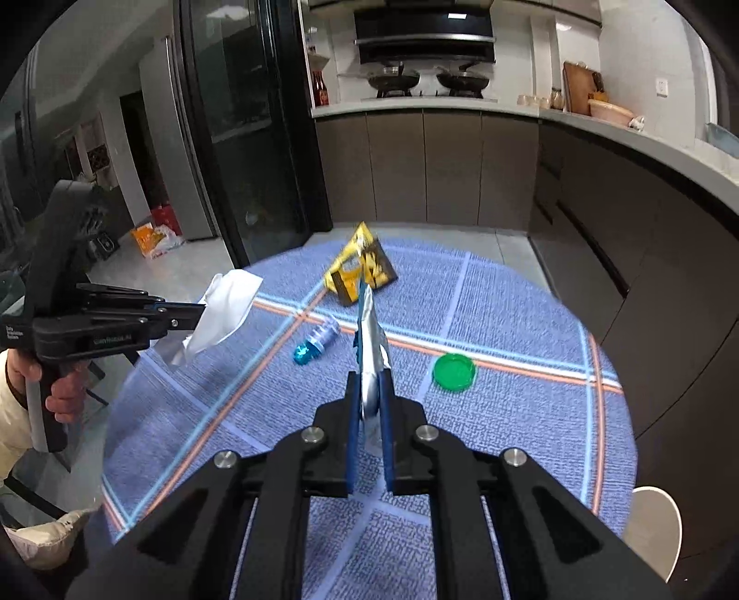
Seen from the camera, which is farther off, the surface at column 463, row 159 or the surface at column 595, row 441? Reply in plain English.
The surface at column 463, row 159 is further away.
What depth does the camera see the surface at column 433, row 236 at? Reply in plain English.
Estimated at 1.61m.
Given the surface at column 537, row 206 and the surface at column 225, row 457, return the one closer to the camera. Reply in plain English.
Should be the surface at column 225, row 457.
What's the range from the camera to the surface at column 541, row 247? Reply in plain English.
Close to 1.27m.
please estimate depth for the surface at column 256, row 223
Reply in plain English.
1.27m or so.
